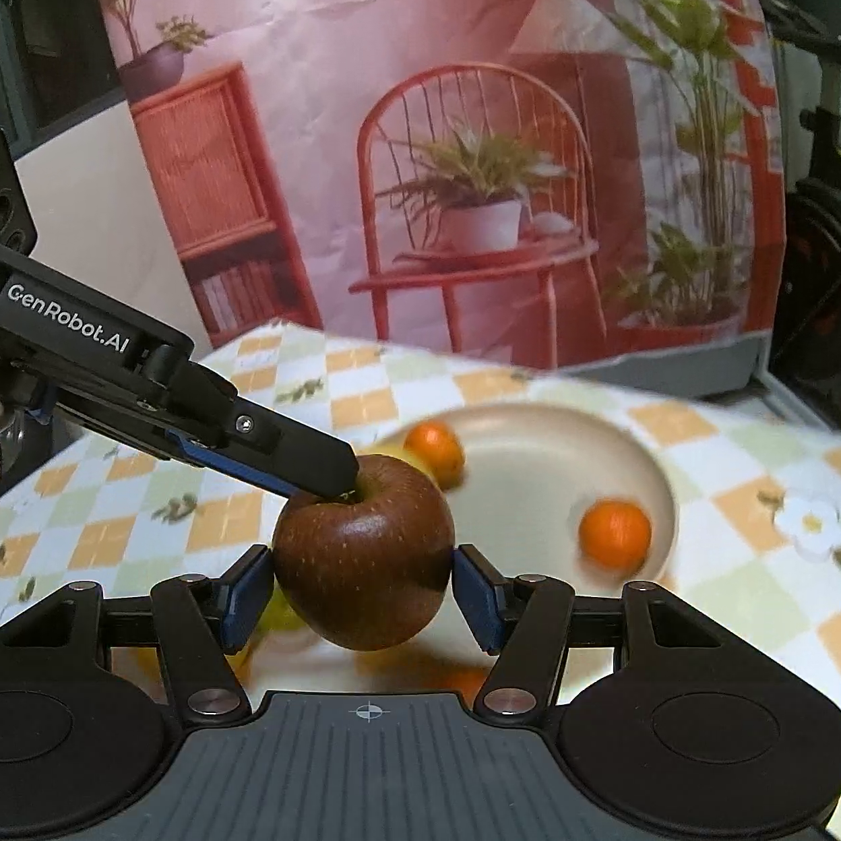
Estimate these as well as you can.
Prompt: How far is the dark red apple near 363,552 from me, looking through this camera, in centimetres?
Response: 12.3 centimetres

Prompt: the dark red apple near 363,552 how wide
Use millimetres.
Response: 52 millimetres

